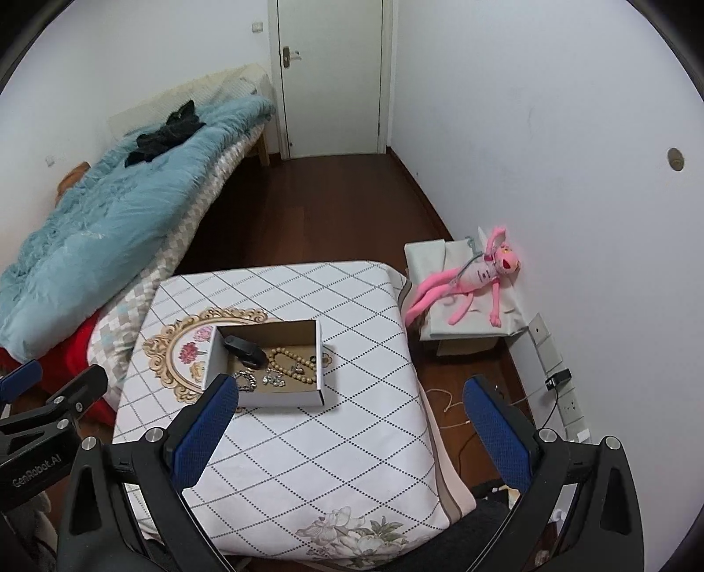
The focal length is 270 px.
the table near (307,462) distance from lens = 34 centimeters
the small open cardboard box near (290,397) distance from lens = 36 centimeters
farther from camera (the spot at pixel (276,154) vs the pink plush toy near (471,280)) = the spot at pixel (276,154)
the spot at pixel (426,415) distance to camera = 43 centimeters
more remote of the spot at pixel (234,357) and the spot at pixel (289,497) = the spot at pixel (234,357)
